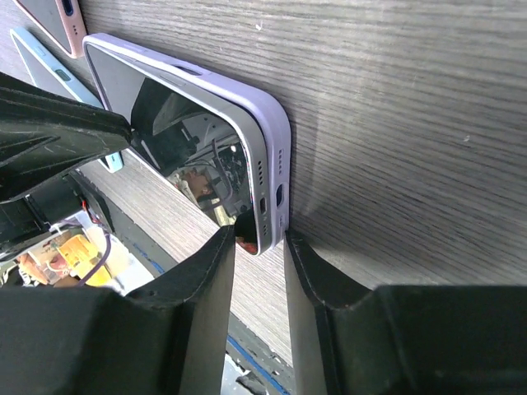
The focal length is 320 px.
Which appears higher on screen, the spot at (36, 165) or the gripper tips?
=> The spot at (36, 165)
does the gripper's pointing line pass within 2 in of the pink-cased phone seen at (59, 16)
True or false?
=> False
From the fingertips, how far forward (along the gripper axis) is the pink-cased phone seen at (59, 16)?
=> Approx. 4.6 in
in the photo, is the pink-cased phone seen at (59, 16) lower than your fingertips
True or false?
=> False
